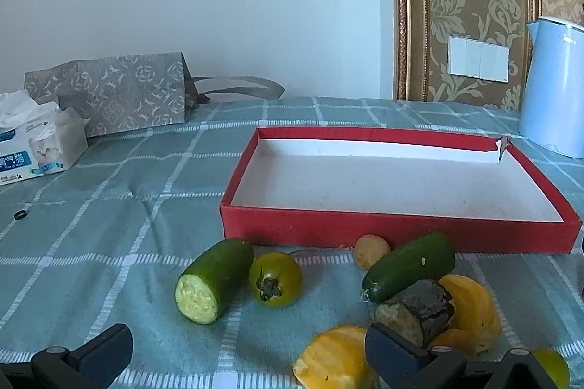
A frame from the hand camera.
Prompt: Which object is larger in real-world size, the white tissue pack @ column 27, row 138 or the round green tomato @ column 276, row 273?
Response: white tissue pack

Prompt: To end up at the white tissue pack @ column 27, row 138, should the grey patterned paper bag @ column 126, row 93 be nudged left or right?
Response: left

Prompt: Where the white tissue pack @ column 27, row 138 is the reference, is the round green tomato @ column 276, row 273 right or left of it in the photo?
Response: right

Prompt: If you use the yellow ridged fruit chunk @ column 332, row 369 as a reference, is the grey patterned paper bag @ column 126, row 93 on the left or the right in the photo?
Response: left

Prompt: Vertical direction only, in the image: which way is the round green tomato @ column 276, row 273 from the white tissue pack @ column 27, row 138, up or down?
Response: down

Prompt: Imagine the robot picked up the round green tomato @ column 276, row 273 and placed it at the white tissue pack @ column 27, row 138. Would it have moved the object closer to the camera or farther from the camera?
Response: farther

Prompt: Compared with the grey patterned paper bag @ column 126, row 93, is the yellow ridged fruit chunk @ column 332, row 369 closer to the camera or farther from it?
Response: closer

